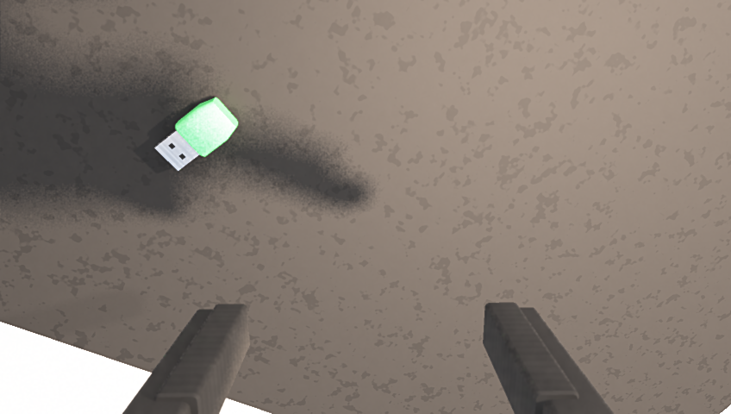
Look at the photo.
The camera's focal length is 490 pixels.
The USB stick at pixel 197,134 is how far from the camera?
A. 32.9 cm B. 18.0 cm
B. 18.0 cm
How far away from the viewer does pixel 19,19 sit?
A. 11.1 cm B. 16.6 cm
B. 16.6 cm
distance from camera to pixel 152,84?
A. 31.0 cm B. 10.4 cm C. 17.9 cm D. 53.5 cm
C. 17.9 cm
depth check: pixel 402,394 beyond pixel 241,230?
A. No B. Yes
B. Yes
